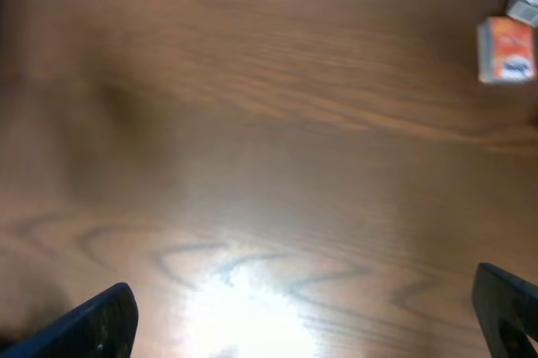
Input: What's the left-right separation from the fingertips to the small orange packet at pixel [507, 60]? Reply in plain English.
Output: Measured sideways from the fingers, the position of the small orange packet at pixel [507, 60] is 25.6cm to the right.
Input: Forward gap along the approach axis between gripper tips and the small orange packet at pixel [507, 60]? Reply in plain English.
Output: The remaining forward travel before the fingers are even with the small orange packet at pixel [507, 60] is 35.0cm.
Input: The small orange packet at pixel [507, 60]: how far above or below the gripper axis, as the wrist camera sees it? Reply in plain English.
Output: Viewed through the wrist-mounted camera, the small orange packet at pixel [507, 60] is displaced vertically from the gripper's boresight by 4.0cm up.
